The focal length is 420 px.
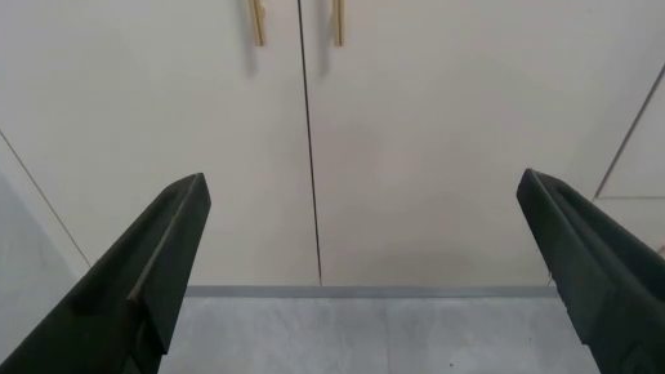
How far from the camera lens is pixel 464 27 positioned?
0.444 metres

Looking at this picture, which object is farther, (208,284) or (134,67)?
(208,284)

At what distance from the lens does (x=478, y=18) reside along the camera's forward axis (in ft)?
1.433

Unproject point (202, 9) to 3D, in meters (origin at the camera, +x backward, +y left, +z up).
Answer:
(-0.433, 0.132, 0.180)

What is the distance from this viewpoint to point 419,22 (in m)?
0.440

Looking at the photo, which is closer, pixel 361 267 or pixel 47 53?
pixel 47 53

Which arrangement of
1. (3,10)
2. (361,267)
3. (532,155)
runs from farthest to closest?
(361,267), (532,155), (3,10)

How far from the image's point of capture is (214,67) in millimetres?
476

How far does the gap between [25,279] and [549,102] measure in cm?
76.9

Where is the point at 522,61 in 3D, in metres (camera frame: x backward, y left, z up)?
(-0.467, -0.211, 0.139)

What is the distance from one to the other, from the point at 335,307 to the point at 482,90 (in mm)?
515

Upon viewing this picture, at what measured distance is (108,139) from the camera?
544 millimetres

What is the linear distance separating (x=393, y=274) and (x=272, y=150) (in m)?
0.323

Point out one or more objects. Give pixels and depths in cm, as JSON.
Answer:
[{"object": "double cabinet doors", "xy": [304, 108], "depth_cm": 50.9}]

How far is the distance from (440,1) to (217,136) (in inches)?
11.92

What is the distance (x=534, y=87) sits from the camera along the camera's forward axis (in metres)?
0.489

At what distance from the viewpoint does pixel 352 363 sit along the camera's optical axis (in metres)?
0.744

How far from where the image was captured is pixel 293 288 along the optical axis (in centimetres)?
82.5
